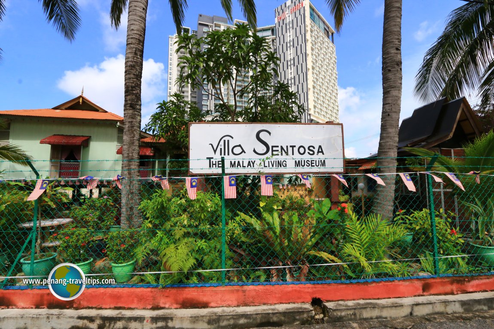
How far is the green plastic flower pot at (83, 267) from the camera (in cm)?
338.8
